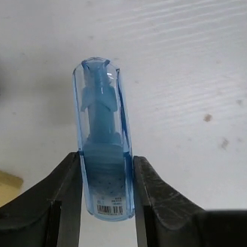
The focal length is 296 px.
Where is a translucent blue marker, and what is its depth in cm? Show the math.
Pixel: (103, 133)
Endpoints: (77, 142), (129, 136)
Span in pixels = sqrt((129 - 77)^2 + (142 - 136)^2) = 52 px
True span: about 2.5 cm
Distance = focal length * true span / span in pixels = 296 * 2.5 / 52 = 14.2 cm
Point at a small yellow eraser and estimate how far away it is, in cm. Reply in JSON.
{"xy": [1, 189], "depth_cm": 21.5}
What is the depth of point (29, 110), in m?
0.200
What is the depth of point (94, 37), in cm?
18.1
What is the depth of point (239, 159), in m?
0.227
